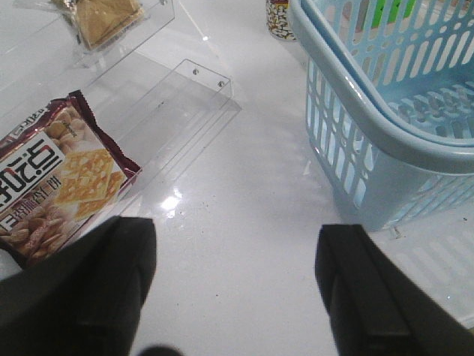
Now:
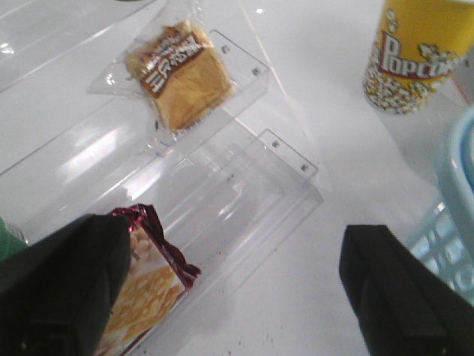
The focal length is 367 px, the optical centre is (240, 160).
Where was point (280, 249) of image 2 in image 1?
[209, 147]
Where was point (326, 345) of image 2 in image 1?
[252, 204]
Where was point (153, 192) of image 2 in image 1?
hidden
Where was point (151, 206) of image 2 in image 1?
[80, 89]
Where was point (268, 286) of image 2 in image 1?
[201, 173]
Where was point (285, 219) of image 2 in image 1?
[211, 126]
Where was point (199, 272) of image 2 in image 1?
[139, 169]
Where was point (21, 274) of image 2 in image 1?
on the gripper
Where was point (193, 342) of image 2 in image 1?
hidden
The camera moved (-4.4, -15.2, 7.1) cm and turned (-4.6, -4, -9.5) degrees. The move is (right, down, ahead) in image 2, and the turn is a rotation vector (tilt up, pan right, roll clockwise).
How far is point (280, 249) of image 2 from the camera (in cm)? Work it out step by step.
Match in image 1: (209, 147)
Lens distortion: small
Without the rotation = (209, 147) rotated by (4.6, 4, 9.5) degrees = (239, 115)
Parallax in y = 115 - 249 = -134 px
Pixels from centre = 115 - 160 = -45 px
Depth = (focal length * move down - pixels from centre * move ahead) / parallax = (367 * (-15.2) - (-45) * 7.1) / (-134) = (-5578.4 - (-319.5)) / (-134) = -5258.9 / (-134) = 39.2 cm
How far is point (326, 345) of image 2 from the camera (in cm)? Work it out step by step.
Match in image 1: (252, 204)
Lens distortion: small
Without the rotation = (252, 204) rotated by (4.6, 4, 9.5) degrees = (272, 178)
Parallax in y = 178 - 345 = -167 px
Pixels from centre = 178 - 160 = 18 px
Depth = (focal length * move down - pixels from centre * move ahead) / parallax = (367 * (-15.2) - 18 * 7.1) / (-167) = (-5578.4 - 127.8) / (-167) = -5706.2 / (-167) = 34.2 cm
